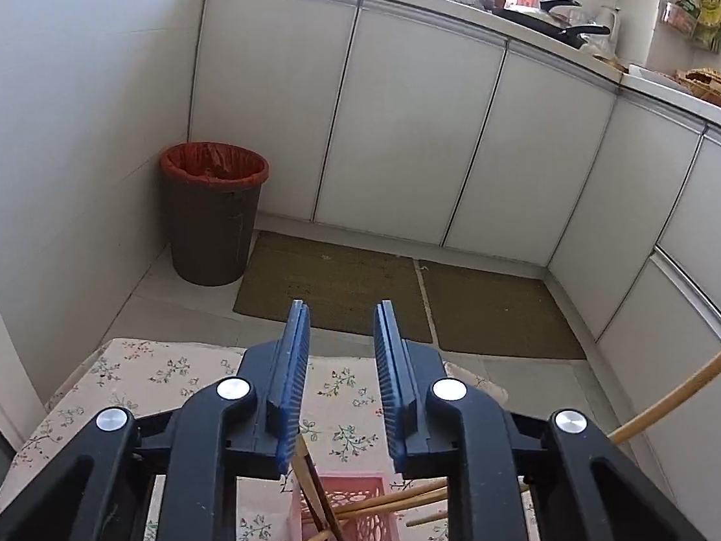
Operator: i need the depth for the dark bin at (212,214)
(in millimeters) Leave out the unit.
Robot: 849
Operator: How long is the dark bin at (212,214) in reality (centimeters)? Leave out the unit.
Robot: 36.8
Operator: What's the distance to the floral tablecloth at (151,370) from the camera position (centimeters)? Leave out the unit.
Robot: 41.0
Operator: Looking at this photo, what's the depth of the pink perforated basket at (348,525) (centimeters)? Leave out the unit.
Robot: 26.6
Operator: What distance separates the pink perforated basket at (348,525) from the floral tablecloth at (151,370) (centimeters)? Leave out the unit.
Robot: 28.6
